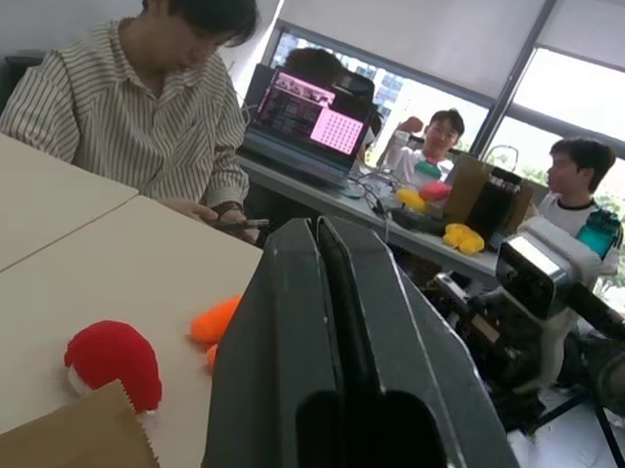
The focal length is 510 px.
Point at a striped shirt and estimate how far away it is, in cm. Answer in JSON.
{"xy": [82, 106], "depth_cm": 93.7}
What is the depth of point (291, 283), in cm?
6.8
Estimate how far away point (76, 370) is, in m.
0.339
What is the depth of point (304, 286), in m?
0.068
